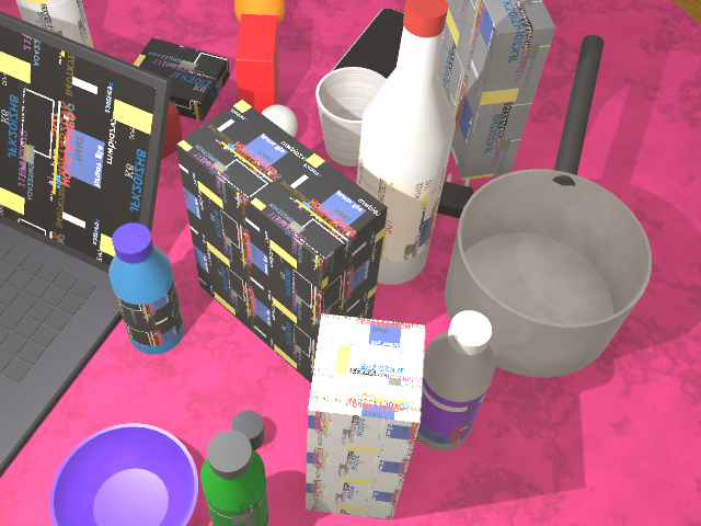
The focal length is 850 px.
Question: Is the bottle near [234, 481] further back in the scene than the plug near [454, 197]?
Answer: no

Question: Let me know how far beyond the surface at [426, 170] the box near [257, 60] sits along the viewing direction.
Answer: It's 174 mm deeper.

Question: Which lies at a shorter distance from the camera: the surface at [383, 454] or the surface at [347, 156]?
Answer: the surface at [383, 454]

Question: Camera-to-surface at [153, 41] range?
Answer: Maybe 955 mm.

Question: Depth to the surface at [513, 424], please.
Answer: Somewhere near 742 mm.

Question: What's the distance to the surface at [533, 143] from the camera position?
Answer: Maybe 935 mm.

